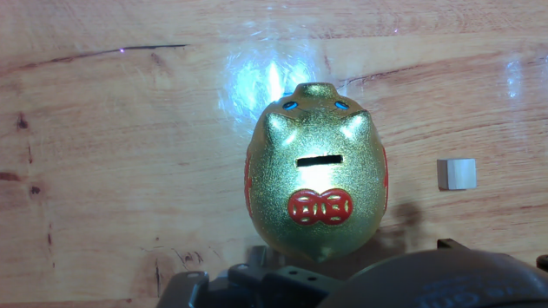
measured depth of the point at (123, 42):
42.8 centimeters
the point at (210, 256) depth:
43.0 centimeters
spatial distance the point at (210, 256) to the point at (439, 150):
27.3 centimeters
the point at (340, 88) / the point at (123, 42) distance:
23.8 centimeters
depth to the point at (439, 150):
42.3 centimeters
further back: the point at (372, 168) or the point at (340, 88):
the point at (340, 88)
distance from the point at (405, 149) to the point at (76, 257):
37.5 centimeters
